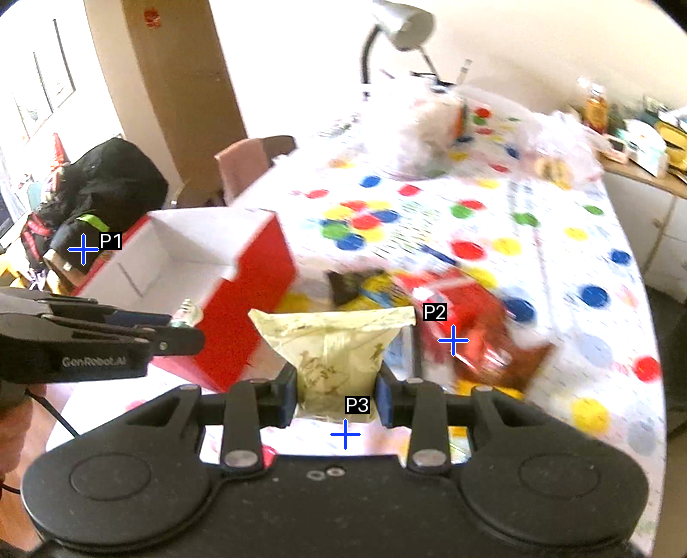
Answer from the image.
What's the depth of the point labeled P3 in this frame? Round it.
about 27 cm

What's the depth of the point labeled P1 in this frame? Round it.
about 127 cm

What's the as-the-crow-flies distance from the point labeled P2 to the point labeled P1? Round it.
about 174 cm

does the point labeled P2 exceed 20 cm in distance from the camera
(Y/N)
Y

